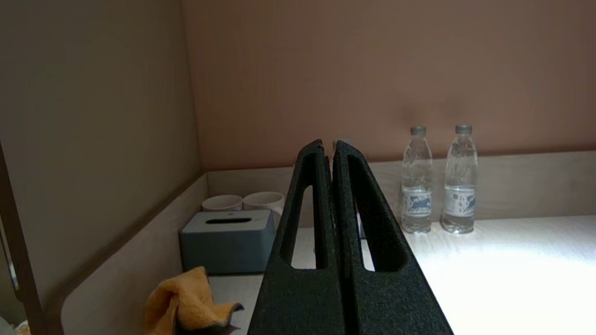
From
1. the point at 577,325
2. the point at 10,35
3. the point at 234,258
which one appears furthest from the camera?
the point at 234,258

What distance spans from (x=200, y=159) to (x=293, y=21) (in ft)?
1.207

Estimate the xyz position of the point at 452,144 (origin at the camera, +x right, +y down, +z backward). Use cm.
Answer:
(32.5, -4.7, -81.3)

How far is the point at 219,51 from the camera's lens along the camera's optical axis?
0.826 metres

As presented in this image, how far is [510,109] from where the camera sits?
2.775 ft

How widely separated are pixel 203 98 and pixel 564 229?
82.1cm

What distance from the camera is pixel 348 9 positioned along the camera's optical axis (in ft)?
2.620

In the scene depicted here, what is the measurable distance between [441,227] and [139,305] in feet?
2.091

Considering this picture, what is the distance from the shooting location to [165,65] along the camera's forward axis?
0.713m

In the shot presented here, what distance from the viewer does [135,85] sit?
593mm

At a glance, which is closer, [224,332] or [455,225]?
[224,332]

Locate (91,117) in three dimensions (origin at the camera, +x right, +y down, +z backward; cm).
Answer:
(-25.9, -6.3, -48.0)

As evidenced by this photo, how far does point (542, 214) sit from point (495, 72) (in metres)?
0.344

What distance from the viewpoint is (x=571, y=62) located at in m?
0.813

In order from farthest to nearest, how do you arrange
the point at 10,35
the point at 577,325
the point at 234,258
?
the point at 234,258
the point at 577,325
the point at 10,35

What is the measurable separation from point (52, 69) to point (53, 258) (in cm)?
20.3

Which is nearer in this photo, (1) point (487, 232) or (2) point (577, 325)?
(2) point (577, 325)

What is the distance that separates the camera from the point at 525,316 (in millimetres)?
551

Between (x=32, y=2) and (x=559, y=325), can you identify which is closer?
(x=32, y=2)

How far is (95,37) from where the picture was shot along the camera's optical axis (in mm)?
493

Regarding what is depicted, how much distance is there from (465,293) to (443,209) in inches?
10.57

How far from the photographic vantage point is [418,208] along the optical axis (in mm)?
827

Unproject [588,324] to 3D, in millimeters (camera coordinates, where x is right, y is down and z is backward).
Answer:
(400, 216, -529)
